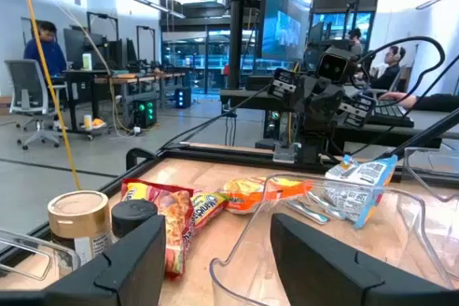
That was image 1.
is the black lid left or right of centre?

left

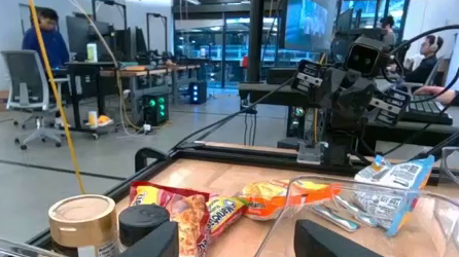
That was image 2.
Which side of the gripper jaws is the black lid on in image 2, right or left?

left

